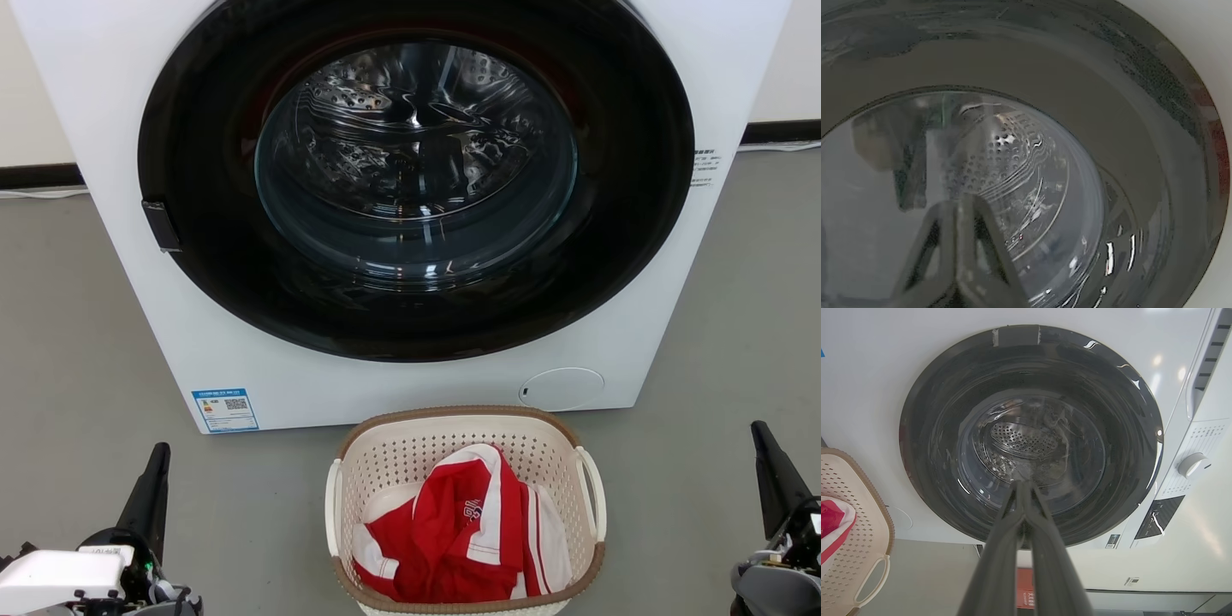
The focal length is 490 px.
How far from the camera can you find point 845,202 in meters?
0.423

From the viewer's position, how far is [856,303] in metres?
0.481

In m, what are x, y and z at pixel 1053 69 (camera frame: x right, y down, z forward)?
(0.019, -0.065, 0.378)

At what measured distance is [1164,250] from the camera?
47.6 cm

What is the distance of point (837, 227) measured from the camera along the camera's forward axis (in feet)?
1.425

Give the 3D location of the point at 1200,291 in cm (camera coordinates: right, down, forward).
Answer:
(18.6, 14.9, 55.3)

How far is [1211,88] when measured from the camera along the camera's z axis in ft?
1.489

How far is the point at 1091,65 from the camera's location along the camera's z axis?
0.382 meters

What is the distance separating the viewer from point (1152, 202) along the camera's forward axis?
1.490 ft

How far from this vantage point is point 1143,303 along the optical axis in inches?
19.81

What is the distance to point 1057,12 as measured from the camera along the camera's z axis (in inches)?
14.02

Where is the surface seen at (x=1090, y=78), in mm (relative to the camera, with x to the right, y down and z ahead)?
(48, -58, 388)
